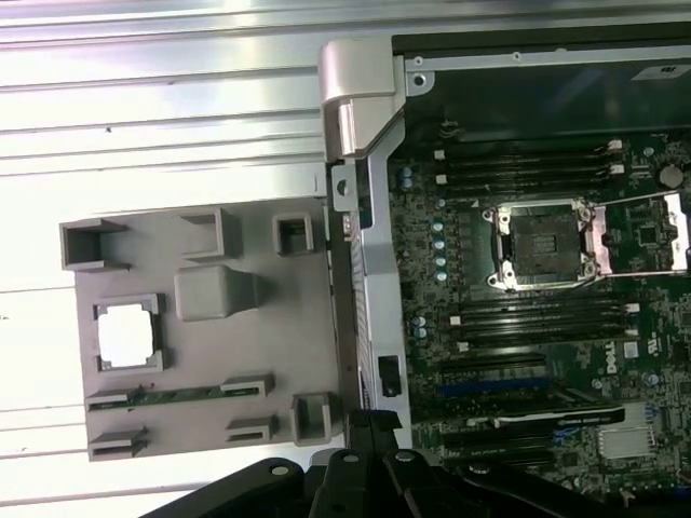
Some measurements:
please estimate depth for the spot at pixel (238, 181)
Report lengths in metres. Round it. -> about 0.38 m
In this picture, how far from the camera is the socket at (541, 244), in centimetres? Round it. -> about 36 cm
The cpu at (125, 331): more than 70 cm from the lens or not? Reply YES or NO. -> NO
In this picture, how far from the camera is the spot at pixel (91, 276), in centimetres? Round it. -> about 36 cm
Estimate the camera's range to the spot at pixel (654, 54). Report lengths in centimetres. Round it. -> about 22 cm
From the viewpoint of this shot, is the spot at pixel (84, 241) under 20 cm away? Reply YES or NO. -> NO
